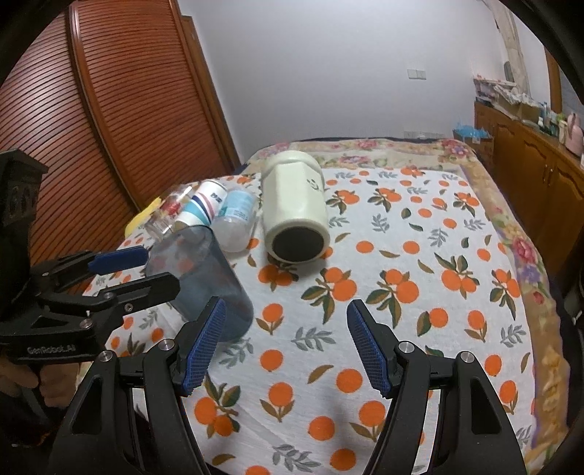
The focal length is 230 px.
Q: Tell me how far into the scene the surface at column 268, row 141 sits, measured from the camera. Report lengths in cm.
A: 225.8 cm
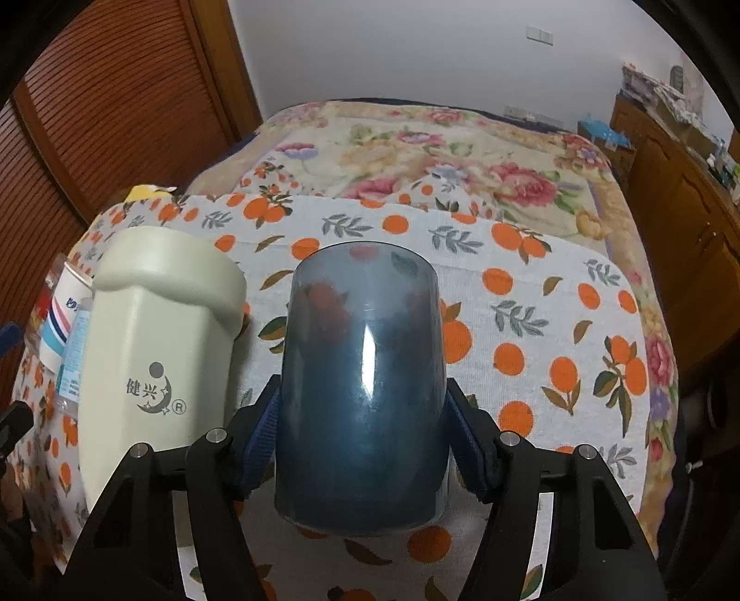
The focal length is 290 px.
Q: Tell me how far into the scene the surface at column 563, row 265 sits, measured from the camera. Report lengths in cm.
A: 16.7 cm
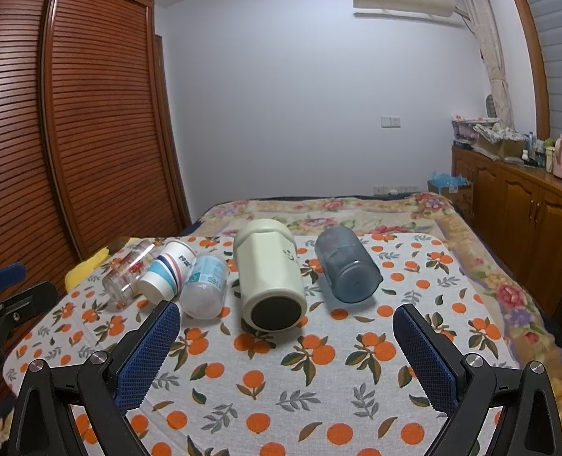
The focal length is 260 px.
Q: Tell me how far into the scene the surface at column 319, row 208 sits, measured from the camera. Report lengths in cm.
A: 138.8 cm
